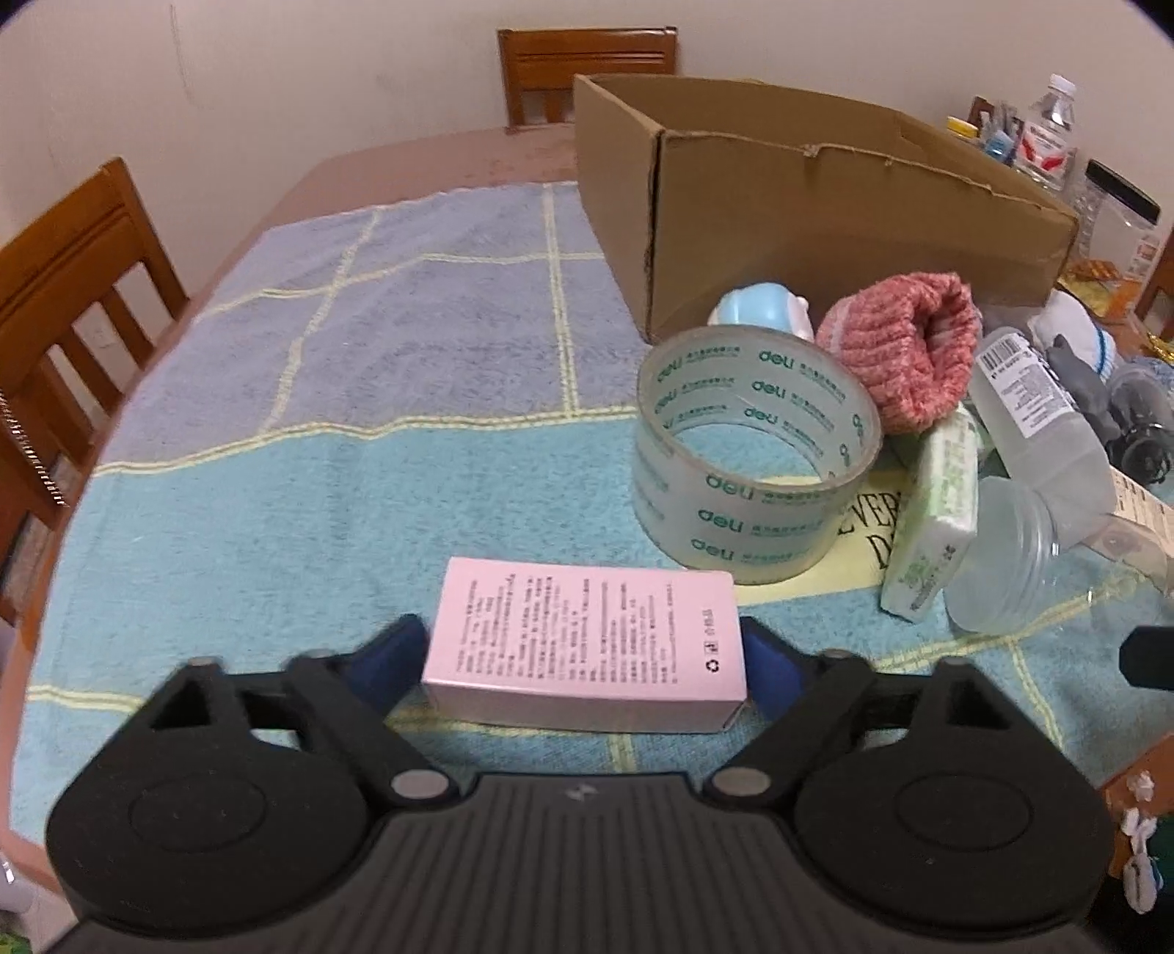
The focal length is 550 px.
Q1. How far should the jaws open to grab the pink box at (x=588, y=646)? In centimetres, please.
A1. 4.2 cm.

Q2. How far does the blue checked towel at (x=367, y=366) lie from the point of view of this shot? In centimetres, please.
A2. 24.8 cm.

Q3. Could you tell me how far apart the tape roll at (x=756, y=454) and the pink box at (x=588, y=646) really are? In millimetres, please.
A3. 122 mm.

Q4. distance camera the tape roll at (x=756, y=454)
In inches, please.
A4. 8.3 in.

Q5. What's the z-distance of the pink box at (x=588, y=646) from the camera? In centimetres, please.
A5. 12.2 cm.

